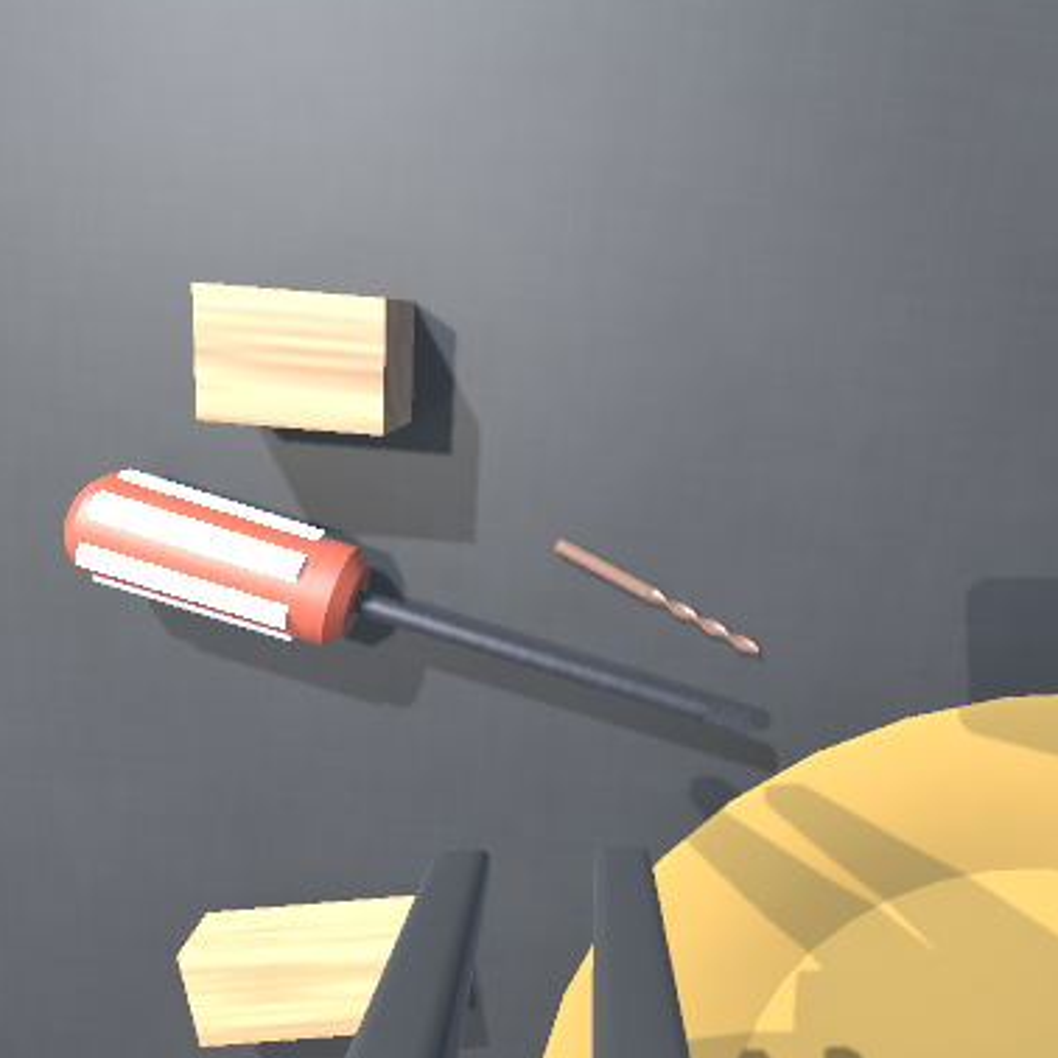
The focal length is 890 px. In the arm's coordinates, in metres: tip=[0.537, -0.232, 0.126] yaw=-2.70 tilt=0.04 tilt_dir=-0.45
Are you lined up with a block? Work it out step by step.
Block: pixel (303, 359)
Where the gripper would land: (577, 630)
Error right in the image ≈ -0.046 m
Error up in the image ≈ 0.059 m
Image right, in the arm's axes = (cos(yaw), sin(yaw)) = (cos(-2.70), sin(-2.70)) = (-0.904, -0.427)
Image up, in the arm's axes = (-sin(yaw), cos(yaw)) = (0.427, -0.904)
Move = error right × image right + error up × image up = -0.046 × (-0.904, -0.427) + 0.059 × (0.427, -0.904) = (0.067, -0.034) m
New position = tip + move = (0.537, -0.232) + (0.067, -0.034) = (0.604, -0.266) m
Distance to move = √(0.067² + (-0.034)²) = 0.075 m
Lined up (within 0.02 m)? 0.075 ≥ 0.02, so no
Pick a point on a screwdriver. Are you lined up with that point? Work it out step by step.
Screwdriver: pixel (295, 580)
Where the gripper would land: (577, 630)
Error right in the image ≈ -0.052 m
Error up in the image ≈ 0.018 m
Image right, in the arm's axes = (cos(yaw), sin(yaw)) = (cos(-2.70), sin(-2.70)) = (-0.904, -0.427)
Image up, in the arm's axes = (-sin(yaw), cos(yaw)) = (0.427, -0.904)
Move = error right × image right + error up × image up = -0.052 × (-0.904, -0.427) + 0.018 × (0.427, -0.904) = (0.055, 0.006) m
New position = tip + move = (0.537, -0.232) + (0.055, 0.006) = (0.592, -0.226) m
Distance to move = √(0.055² + 0.006²) = 0.055 m
Lined up (within 0.02 m)? 0.055 ≥ 0.02, so no
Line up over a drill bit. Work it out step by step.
Drill bit: pixel (650, 594)
Where the gripper would land: (577, 630)
Error right in the image ≈ 0.016 m
Error up in the image ≈ 0.009 m
Image right, in the arm's axes = (cos(yaw), sin(yaw)) = (cos(-2.70), sin(-2.70)) = (-0.904, -0.427)
Image up, in the arm's axes = (-sin(yaw), cos(yaw)) = (0.427, -0.904)
Move = error right × image right + error up × image up = 0.016 × (-0.904, -0.427) + 0.009 × (0.427, -0.904) = (-0.011, -0.015) m
New position = tip + move = (0.537, -0.232) + (-0.011, -0.015) = (0.526, -0.247) m
Distance to move = √((-0.011)² + (-0.015)²) = 0.019 m
Lined up before moving (within 0.02 m)? 0.019 < 0.02, so yes
